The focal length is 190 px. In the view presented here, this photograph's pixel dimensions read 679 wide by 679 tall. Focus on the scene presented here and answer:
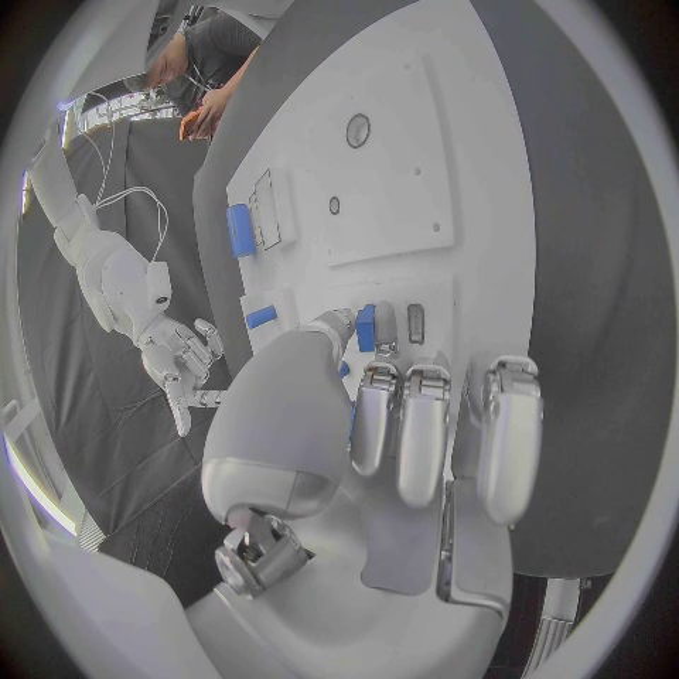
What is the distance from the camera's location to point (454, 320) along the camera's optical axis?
11.9 cm

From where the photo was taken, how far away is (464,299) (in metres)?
0.111

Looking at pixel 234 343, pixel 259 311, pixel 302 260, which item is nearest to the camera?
pixel 302 260

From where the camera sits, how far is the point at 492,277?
9.5 centimetres

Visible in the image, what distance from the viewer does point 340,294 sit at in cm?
16.7

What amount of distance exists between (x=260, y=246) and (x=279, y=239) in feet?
0.275

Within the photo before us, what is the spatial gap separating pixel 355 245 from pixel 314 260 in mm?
60

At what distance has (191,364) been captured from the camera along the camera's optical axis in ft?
0.768

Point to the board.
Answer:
[410,170]

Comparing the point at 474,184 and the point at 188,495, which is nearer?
the point at 474,184

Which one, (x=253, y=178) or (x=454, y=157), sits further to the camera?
(x=253, y=178)

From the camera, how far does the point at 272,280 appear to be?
0.247m

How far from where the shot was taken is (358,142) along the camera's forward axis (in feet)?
0.371

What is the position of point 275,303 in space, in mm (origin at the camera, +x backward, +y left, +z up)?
(-236, 87, 39)

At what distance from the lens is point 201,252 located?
21.24 inches

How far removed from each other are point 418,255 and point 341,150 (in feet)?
0.295

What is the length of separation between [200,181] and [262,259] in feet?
1.599

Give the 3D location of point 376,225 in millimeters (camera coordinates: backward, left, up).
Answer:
(-126, -24, 66)
